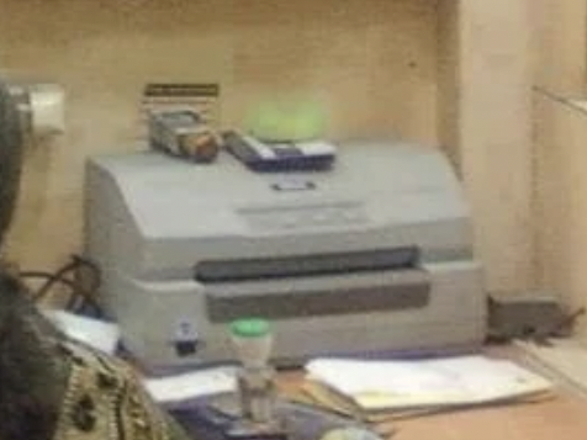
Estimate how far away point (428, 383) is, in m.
2.367
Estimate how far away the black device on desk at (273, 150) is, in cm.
249.0
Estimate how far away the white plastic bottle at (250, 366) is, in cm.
227.7
